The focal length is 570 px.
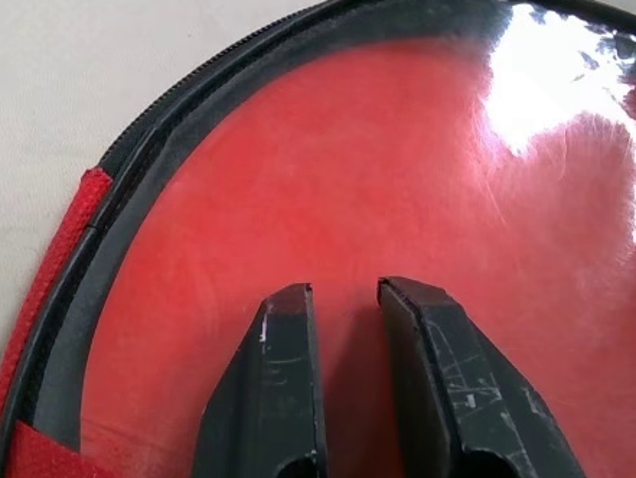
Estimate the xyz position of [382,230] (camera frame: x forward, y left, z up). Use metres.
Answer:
(0.118, -0.013, 0.002)

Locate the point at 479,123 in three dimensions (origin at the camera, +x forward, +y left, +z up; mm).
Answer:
(136, -38, 27)

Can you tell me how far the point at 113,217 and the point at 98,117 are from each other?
5.6 cm

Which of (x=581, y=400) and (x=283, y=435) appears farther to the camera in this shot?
(x=581, y=400)

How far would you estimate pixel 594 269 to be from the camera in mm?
124

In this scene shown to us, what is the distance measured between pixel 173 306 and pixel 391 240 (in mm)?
46

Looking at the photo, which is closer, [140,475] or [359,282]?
[140,475]

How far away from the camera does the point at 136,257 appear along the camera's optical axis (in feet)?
0.330

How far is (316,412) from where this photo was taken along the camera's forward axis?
2.57 inches

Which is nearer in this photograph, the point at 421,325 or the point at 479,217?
the point at 421,325

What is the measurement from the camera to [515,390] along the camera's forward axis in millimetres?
69

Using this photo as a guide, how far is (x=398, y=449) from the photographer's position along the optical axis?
0.300 ft

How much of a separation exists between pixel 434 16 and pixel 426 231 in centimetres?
6.3

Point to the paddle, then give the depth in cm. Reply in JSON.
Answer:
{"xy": [407, 249], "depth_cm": 11.7}

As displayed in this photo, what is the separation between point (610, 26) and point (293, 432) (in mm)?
153

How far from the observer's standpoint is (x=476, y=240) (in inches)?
4.79

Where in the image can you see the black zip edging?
(191,75)

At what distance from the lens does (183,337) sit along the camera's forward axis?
0.095m

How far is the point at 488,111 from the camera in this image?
0.138 meters
